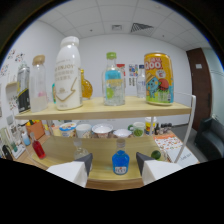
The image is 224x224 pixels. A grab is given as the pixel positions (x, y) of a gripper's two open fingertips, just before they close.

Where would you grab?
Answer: [[112, 152], [129, 152]]

